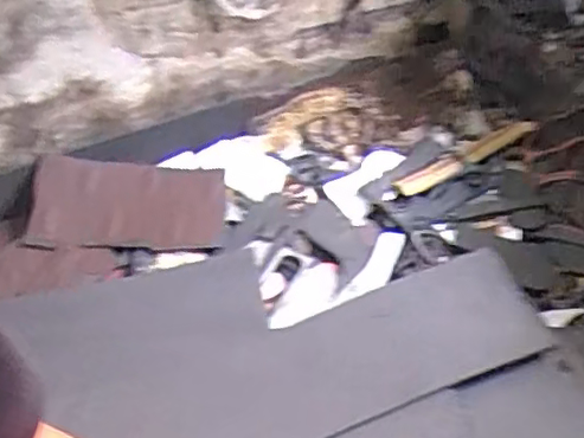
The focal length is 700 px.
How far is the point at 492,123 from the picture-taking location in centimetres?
178.9

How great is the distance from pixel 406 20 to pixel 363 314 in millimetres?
815

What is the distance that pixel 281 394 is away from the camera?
1.524 meters

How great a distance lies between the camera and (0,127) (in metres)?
1.663

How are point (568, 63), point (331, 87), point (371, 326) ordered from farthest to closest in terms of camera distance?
point (331, 87), point (568, 63), point (371, 326)

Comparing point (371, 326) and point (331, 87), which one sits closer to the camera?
point (371, 326)

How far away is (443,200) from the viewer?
66.17 inches

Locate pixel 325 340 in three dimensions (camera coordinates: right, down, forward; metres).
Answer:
(0.072, 0.264, 1.528)

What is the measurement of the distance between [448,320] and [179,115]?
2.907ft

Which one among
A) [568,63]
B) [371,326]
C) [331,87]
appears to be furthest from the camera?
[331,87]

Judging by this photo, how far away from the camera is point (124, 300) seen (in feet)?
5.612

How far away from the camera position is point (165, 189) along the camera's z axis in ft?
5.821

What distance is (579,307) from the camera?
1.425 metres

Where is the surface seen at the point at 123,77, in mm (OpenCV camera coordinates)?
(-393, -331, 1636)

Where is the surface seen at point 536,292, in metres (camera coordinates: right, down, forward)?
(0.507, 0.154, 1.466)

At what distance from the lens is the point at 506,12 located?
5.711 ft

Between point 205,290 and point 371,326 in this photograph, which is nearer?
point 371,326

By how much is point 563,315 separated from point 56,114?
1301 millimetres

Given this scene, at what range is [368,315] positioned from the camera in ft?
4.910

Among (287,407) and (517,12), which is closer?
(287,407)

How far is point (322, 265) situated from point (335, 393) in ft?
0.988

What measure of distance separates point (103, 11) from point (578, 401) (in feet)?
4.160

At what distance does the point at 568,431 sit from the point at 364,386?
402mm
